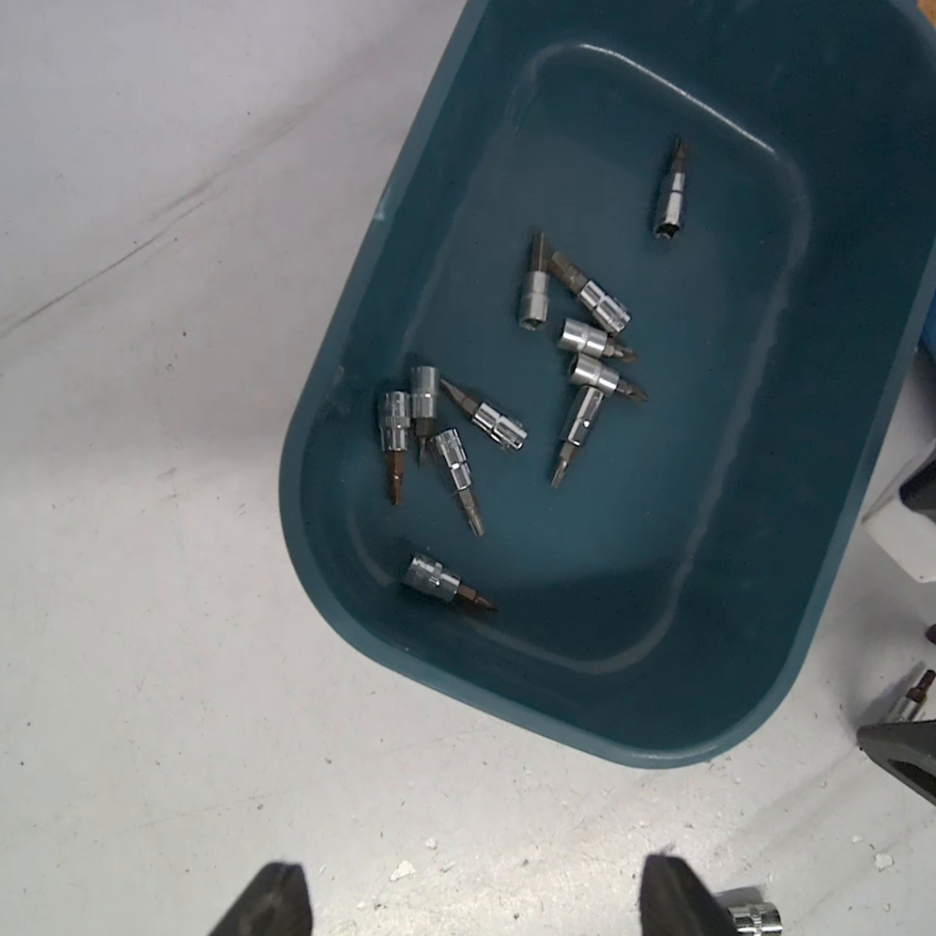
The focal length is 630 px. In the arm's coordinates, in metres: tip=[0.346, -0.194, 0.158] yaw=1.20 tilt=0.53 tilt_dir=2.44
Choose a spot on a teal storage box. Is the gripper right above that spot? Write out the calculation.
Teal storage box: at (653, 573)
Going straight down, the gripper lands at: (373, 682)
Error right in the image ~ 0.110 m
Error up in the image ~ 0.037 m
Image right, in the arm's axes = (cos(yaw), sin(yaw)) = (cos(1.20), sin(1.20)) = (0.362, 0.932)
Image up, in the arm's axes = (-sin(yaw), cos(yaw)) = (-0.932, 0.362)
Move = error right * image right + error up * image up = 0.110 * (0.362, 0.932) + 0.037 * (-0.932, 0.362) = (0.005, 0.116) m
Target = tip + move = (0.346, -0.194) + (0.005, 0.116) = (0.351, -0.078) m
Length of the move = sqrt(0.005**2 + 0.116**2) = 0.116 m
Lined up (within 0.02 m)? 0.116 >= 0.02, so no
